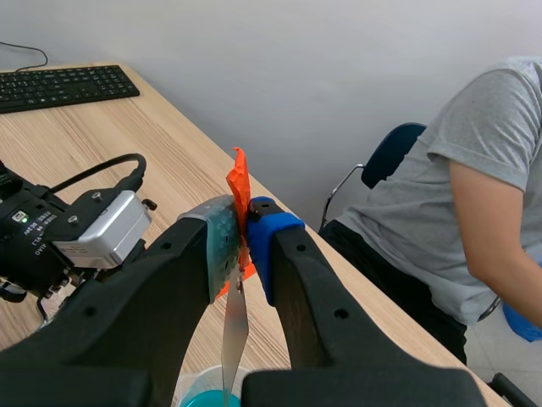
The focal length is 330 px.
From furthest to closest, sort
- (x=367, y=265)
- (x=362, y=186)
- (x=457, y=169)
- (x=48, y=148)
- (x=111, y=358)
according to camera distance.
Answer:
(x=362, y=186) → (x=367, y=265) → (x=457, y=169) → (x=48, y=148) → (x=111, y=358)

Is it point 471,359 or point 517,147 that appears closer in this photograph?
point 517,147

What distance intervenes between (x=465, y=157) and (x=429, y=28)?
1.238 feet

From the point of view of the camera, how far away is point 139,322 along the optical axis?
0.070 m

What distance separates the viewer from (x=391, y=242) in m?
0.758

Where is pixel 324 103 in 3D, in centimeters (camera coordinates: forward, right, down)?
(91.2, 13.4, -26.8)

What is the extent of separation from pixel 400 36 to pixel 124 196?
2.611ft

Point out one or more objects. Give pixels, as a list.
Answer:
- metal plate (233, 331)

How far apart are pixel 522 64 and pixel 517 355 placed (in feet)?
4.663

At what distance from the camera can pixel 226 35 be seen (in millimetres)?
783

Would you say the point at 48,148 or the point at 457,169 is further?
the point at 457,169

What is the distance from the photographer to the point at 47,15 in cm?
74.3

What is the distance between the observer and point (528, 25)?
0.783 m

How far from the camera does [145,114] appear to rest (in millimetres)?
702

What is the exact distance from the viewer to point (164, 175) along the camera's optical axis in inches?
23.36

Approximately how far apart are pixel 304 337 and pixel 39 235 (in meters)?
0.244

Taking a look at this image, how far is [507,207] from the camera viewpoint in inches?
22.58

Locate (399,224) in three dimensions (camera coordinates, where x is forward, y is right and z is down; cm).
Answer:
(74.4, 27.6, 5.1)
